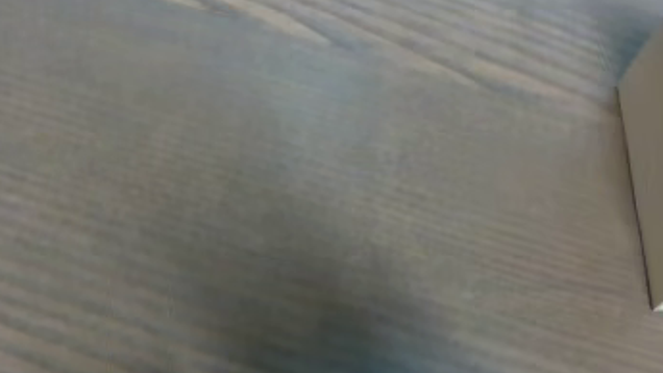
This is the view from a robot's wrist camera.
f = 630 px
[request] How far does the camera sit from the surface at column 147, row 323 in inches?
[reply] 7.9
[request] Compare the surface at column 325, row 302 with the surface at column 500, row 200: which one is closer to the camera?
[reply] surface at column 325, row 302
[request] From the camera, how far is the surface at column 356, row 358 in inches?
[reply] 8.1
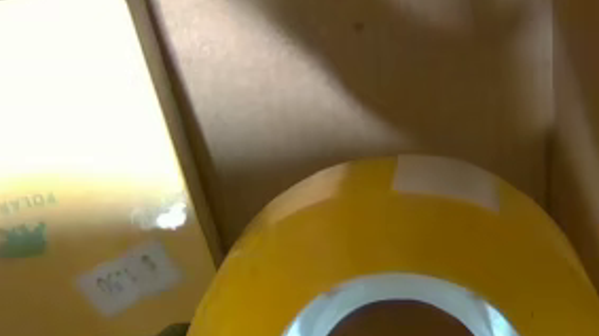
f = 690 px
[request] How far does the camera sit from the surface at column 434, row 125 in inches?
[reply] 5.9
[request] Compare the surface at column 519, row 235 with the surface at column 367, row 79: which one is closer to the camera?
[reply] surface at column 519, row 235
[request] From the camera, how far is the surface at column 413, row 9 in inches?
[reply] 5.6
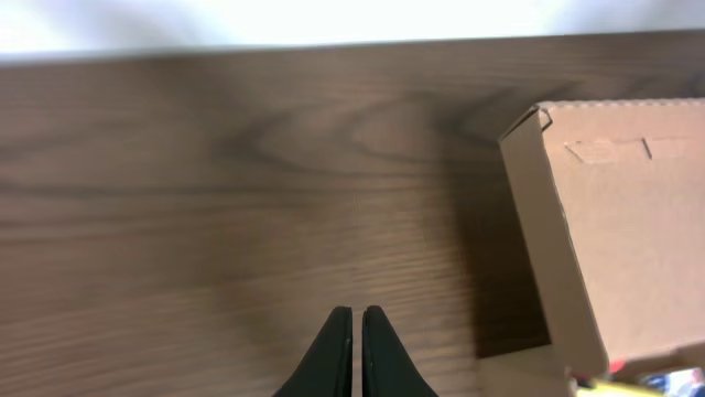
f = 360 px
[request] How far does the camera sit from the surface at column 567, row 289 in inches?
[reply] 7.9
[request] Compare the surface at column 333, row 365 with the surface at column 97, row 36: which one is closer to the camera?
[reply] surface at column 333, row 365
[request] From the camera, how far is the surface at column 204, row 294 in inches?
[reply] 10.2
